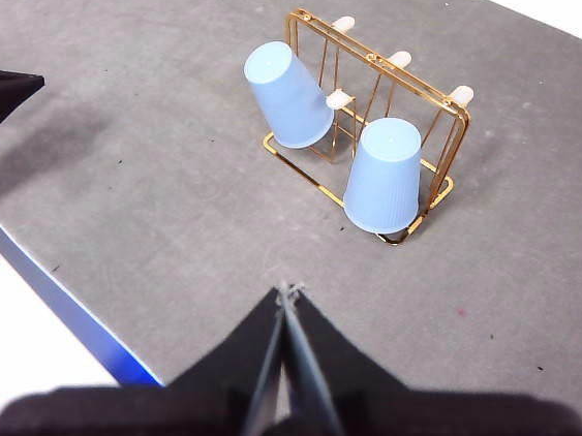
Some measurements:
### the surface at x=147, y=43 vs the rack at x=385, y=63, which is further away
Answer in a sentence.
For the surface at x=147, y=43 versus the rack at x=385, y=63, the deeper object is the surface at x=147, y=43.

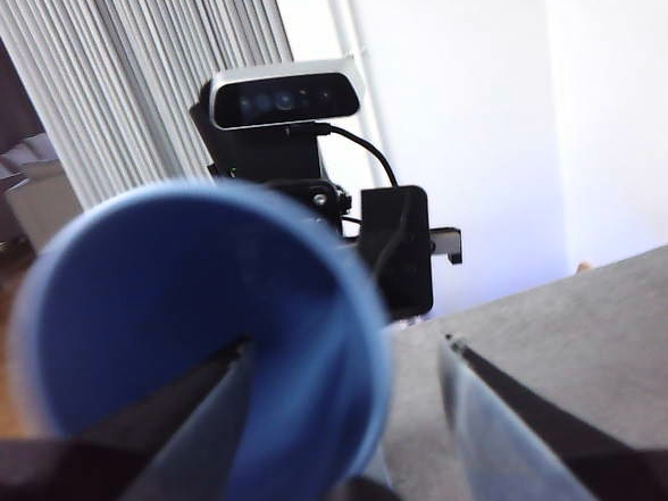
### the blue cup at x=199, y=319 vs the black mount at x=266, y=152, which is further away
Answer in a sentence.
For the blue cup at x=199, y=319 versus the black mount at x=266, y=152, the deeper object is the black mount.

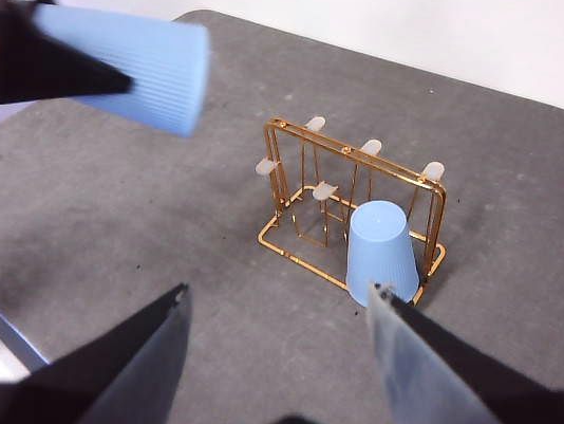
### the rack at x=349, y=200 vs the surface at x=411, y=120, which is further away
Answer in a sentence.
For the rack at x=349, y=200 versus the surface at x=411, y=120, the deeper object is the surface at x=411, y=120.

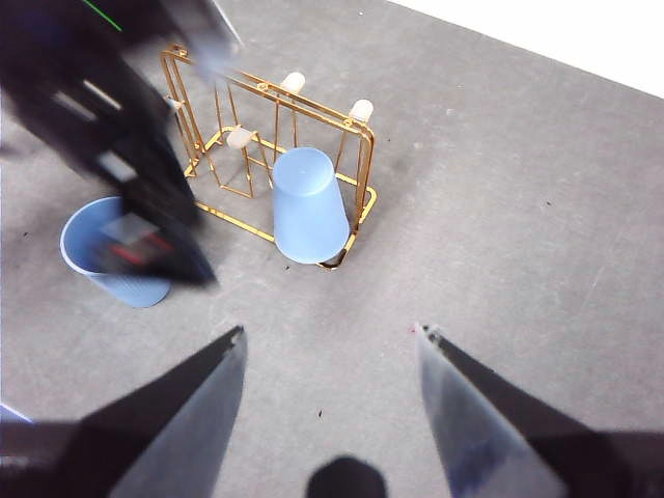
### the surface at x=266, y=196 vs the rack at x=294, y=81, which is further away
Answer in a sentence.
For the surface at x=266, y=196 versus the rack at x=294, y=81, the deeper object is the surface at x=266, y=196.

